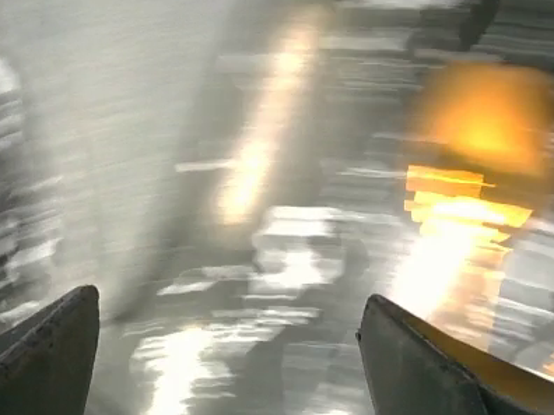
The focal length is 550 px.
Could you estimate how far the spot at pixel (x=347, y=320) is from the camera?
around 10.8 inches

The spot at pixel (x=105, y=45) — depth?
around 10.7 inches

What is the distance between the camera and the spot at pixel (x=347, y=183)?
around 9.9 inches

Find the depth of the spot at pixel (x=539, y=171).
around 8.8 inches

